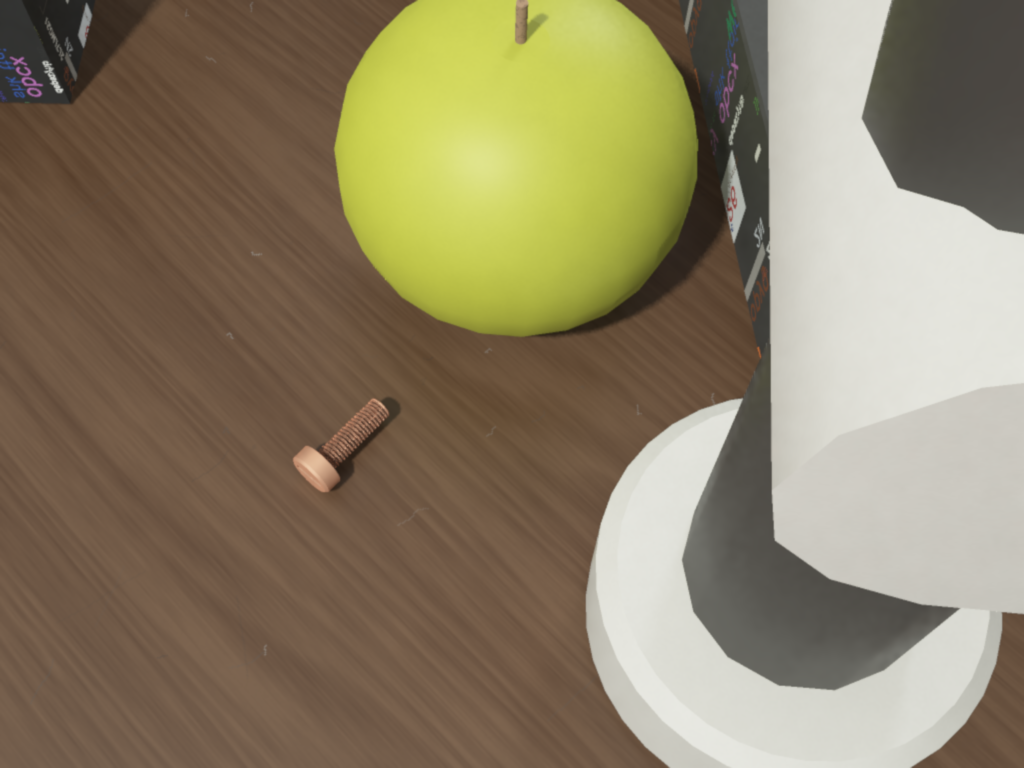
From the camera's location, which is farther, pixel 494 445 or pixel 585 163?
pixel 494 445

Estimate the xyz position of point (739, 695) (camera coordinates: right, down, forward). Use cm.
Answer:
(4.3, 5.9, 22.4)

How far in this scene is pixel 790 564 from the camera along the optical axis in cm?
18.0

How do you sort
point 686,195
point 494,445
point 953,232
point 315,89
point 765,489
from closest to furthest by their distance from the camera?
point 953,232
point 765,489
point 686,195
point 494,445
point 315,89

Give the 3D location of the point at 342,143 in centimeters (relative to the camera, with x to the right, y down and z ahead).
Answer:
(-3.8, -5.3, 26.1)

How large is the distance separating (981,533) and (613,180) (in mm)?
136

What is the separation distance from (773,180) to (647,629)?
0.12 m

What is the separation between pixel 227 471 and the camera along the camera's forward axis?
0.923 ft

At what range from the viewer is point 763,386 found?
167mm

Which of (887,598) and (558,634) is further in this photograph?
(558,634)

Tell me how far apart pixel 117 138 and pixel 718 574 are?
0.21 meters

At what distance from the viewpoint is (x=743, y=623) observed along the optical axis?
8.29 inches

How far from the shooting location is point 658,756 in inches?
9.77

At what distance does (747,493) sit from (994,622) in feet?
0.28

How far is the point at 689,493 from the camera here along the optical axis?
9.58 inches

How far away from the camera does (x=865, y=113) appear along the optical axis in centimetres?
11.6

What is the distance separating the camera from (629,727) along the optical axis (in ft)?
0.82
